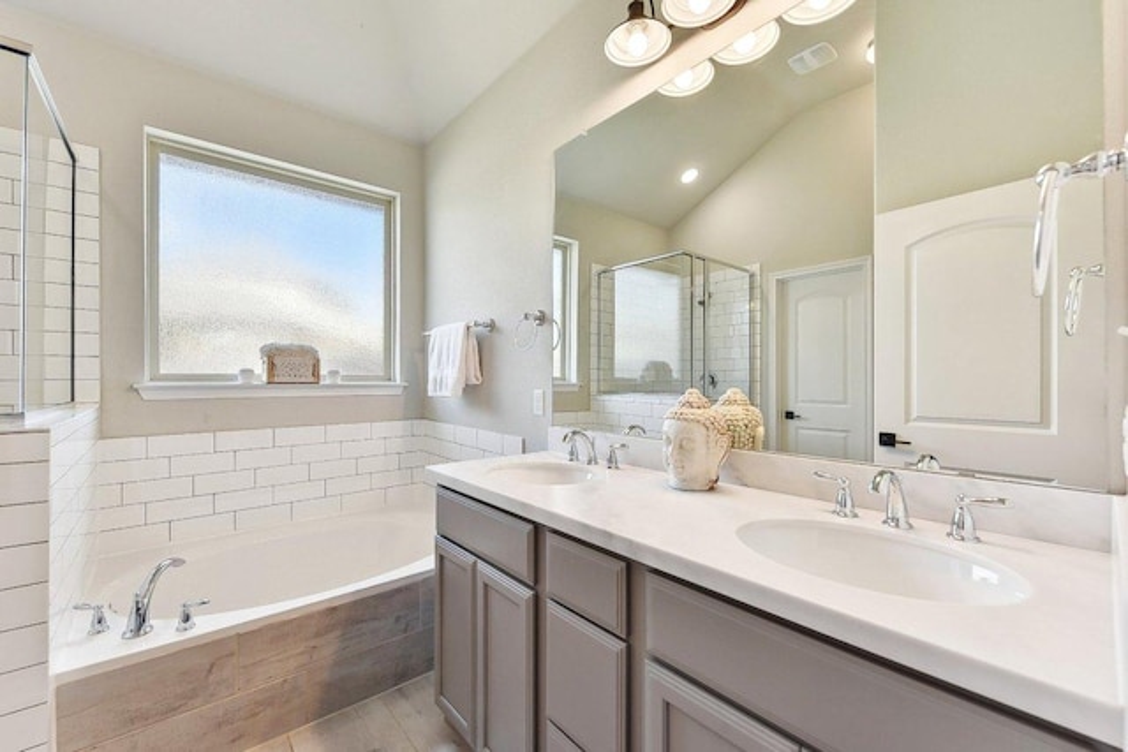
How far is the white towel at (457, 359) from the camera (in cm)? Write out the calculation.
Edge pixels: (455, 322), (455, 397)
True size ≈ 37.8 cm
Size in the image = 397 − 322 = 75 px
Focal length ≈ 480 px
Distance from the camera = focal length × true size / size in the image = 480 × 37.8 / 75 = 241.9 cm
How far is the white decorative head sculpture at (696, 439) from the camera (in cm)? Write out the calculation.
Edge pixels: (695, 388), (695, 491)
True size ≈ 28.3 cm
Size in the image = 491 − 388 = 103 px
Distance from the camera = focal length × true size / size in the image = 480 × 28.3 / 103 = 131.9 cm
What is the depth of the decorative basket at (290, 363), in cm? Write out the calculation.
Edge pixels: (261, 363), (320, 363)
True size ≈ 30.8 cm
Size in the image = 320 − 261 = 59 px
Distance from the camera = focal length × true size / size in the image = 480 × 30.8 / 59 = 250.6 cm
